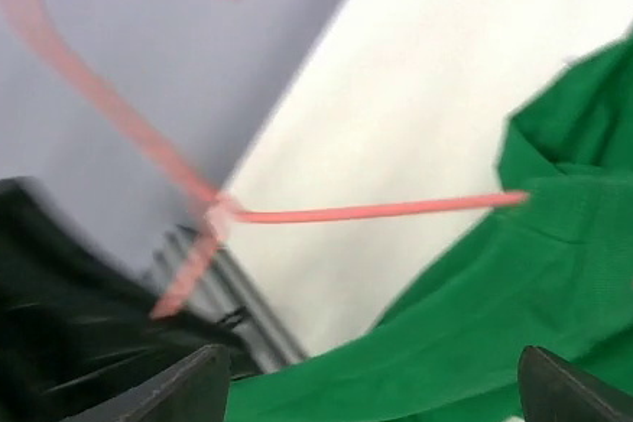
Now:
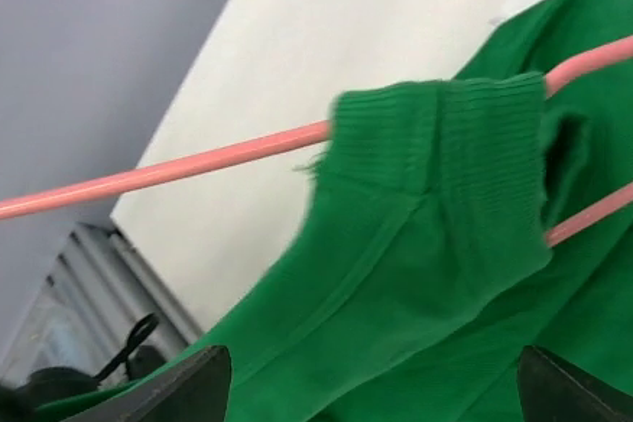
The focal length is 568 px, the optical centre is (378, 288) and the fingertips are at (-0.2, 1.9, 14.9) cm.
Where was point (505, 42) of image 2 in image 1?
[577, 80]
